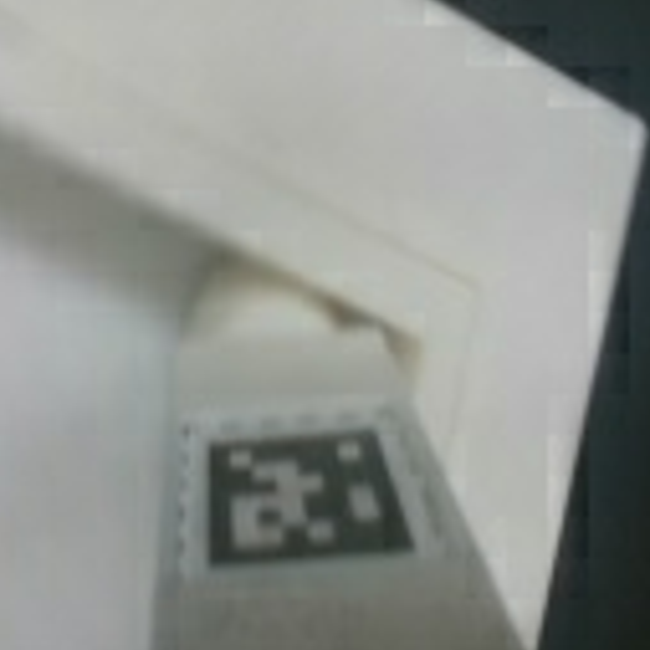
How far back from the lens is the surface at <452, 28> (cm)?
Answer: Approximately 12.1 centimetres.
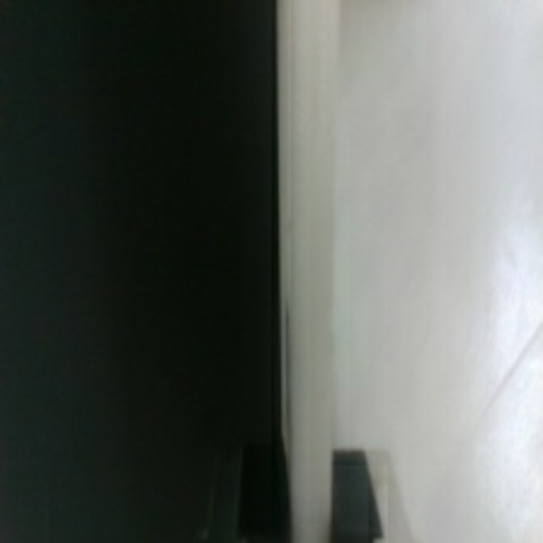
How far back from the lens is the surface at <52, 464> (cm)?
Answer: Approximately 12.0 centimetres.
